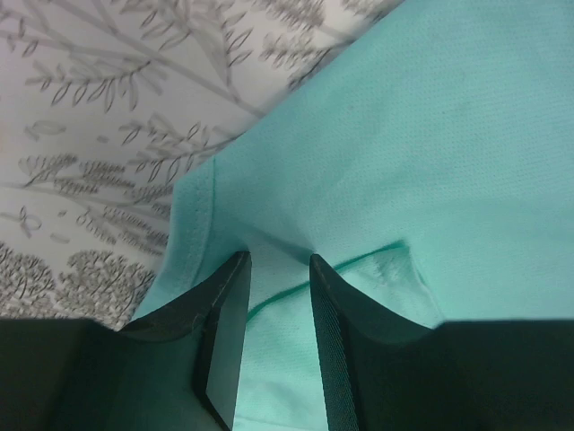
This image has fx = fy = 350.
[request] Do I correct left or right to get aligned with the cloth at (423, 152)?
[reply] right
[request] How far ahead, along the approach direction, is the cloth at (423, 152) from the gripper fingers?
[reply] 0.9 inches
